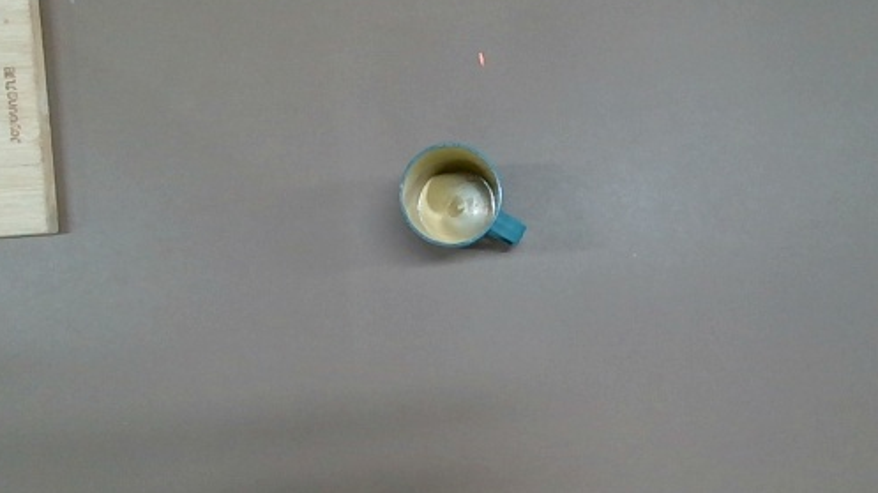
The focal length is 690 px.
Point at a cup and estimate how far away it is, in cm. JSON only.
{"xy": [451, 193], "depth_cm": 63.1}
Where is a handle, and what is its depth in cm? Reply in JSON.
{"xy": [506, 228], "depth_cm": 62.2}
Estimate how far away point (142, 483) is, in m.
0.670
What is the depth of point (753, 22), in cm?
62.6
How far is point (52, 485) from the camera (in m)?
0.674
